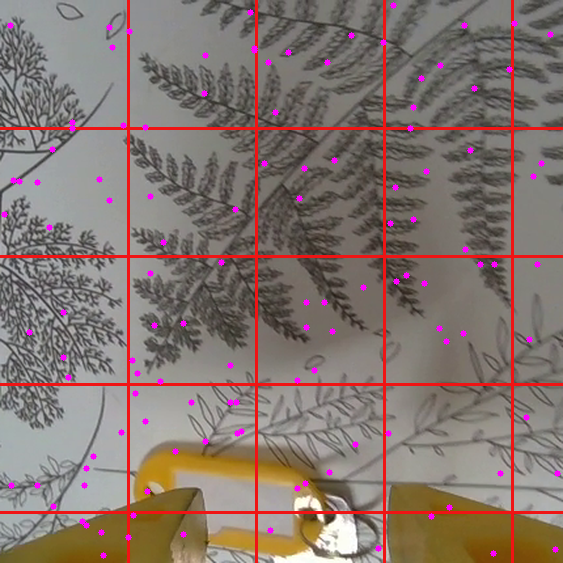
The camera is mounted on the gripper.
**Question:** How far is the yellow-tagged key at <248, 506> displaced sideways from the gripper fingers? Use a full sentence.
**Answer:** Lining my fingers up with the yellow-tagged key at <248, 506> takes a sideways move of 0.011 m to the left.

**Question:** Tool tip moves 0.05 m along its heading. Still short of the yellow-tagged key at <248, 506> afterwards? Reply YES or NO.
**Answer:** NO.

